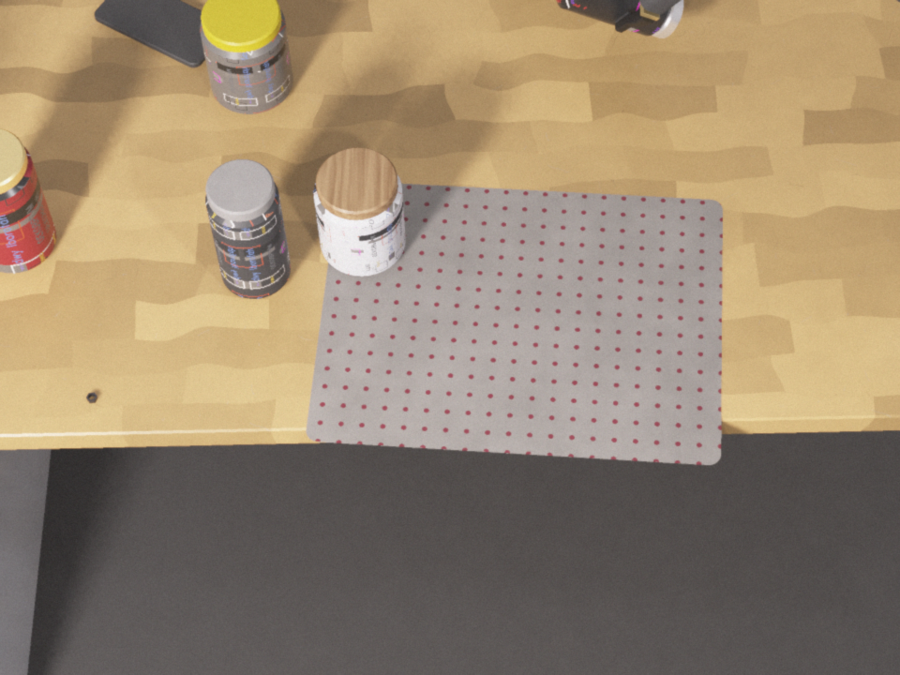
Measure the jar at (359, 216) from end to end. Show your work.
Real size: about 13.0 cm
Opposite edges: (354, 148), (364, 274)
Apparent size = sqrt((364 - 354)^2 + (274 - 148)^2) = 126 px
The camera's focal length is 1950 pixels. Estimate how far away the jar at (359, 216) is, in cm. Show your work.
Depth = focal length * real size / apparent size = 1950 * 13.0 / 126 = 201.2 cm
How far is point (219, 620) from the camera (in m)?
2.77
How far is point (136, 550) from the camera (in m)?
2.83
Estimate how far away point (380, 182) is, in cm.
189.9
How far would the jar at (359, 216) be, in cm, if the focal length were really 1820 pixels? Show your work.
Depth = focal length * real size / apparent size = 1820 * 13.0 / 126 = 187.8 cm
